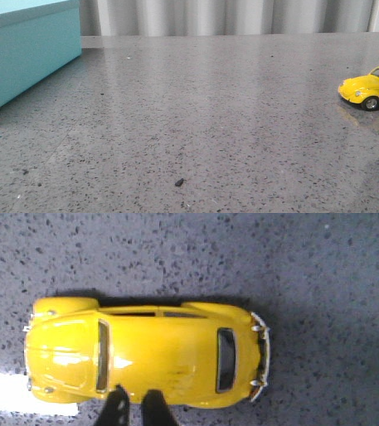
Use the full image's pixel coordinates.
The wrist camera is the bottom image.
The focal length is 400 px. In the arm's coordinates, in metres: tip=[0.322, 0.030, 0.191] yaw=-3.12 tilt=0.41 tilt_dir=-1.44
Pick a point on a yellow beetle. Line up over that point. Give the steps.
Yellow beetle: at (145, 359)
Spot straight below the gripper: (139, 382)
Error right in the image ≈ 0.003 m
Error up in the image ≈ 0.014 m
Image right, in the arm's axes = (cos(yaw), sin(yaw)) = (cos(-3.12), sin(-3.12)) = (-1.000, -0.022)
Image up, in the arm's axes = (-sin(yaw), cos(yaw)) = (0.022, -1.000)
Move = error right * image right + error up * image up = 0.003 * (-1.000, -0.022) + 0.014 * (0.022, -1.000) = (-0.003, -0.014) m
Goal = tip + move = (0.322, 0.030) + (-0.003, -0.014) = (0.319, 0.016) m
Distance to move = sqrt((-0.003)^2 + (-0.014)^2) = 0.014 m
Already lined up (within 0.02 m)? 0.014 < 0.02, so yes
